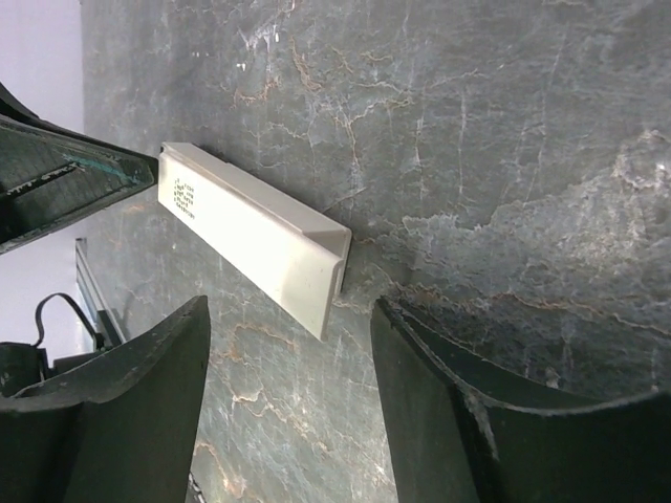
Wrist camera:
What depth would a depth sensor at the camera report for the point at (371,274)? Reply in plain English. That's 15.7 centimetres.
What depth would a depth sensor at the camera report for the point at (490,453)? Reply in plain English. That's 6.2 centimetres.
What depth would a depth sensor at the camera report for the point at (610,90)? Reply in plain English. That's 9.7 centimetres.
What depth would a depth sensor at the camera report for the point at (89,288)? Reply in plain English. That's 62.2 centimetres.
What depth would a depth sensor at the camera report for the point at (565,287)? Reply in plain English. That's 10.7 centimetres.
